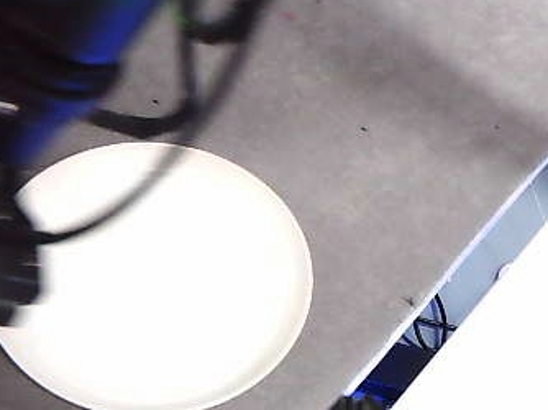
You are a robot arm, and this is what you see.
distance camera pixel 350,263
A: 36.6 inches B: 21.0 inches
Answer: B: 21.0 inches
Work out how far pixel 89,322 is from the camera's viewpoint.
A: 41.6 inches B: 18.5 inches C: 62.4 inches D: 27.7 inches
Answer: B: 18.5 inches
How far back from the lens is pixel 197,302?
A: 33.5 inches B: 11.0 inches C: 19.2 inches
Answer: C: 19.2 inches
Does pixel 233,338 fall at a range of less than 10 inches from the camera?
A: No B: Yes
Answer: A: No
